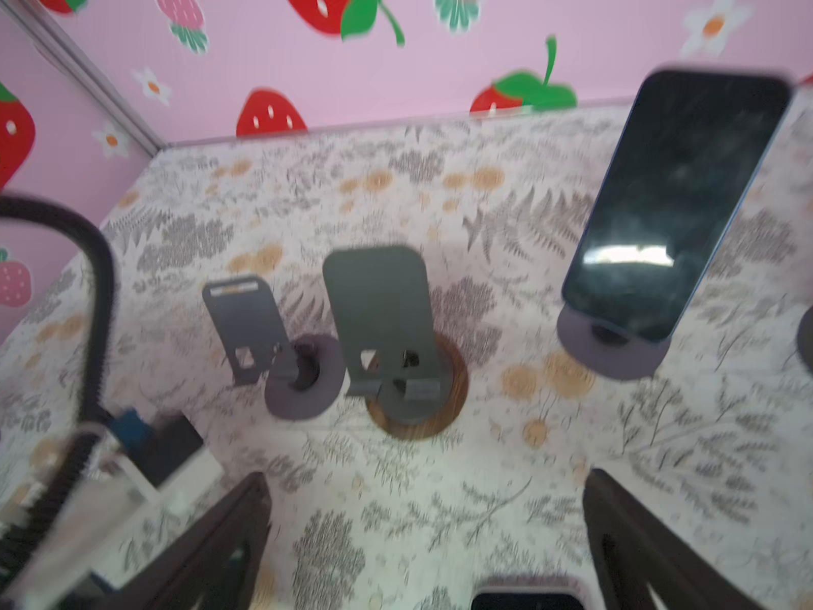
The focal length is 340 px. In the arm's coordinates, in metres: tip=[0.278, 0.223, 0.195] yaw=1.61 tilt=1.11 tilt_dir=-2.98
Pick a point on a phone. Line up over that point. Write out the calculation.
Phone: pixel (678, 200)
Where the gripper would land: (485, 533)
Gap right in the image ≈ 0.142 m
Gap up in the image ≈ 0.146 m
Image right, in the arm's axes = (cos(yaw), sin(yaw)) = (cos(1.61), sin(1.61)) = (-0.039, 0.999)
Image up, in the arm's axes = (-sin(yaw), cos(yaw)) = (-0.999, -0.039)
Move = gap right × image right + gap up × image up = 0.142 × (-0.039, 0.999) + 0.146 × (-0.999, -0.039) = (-0.151, 0.136) m
Target = tip + move = (0.278, 0.223) + (-0.151, 0.136) = (0.127, 0.359) m
Distance to move = √((-0.151)² + 0.136²) = 0.203 m
Lined up before moving (within 0.02 m)? 0.203 ≥ 0.02, so no
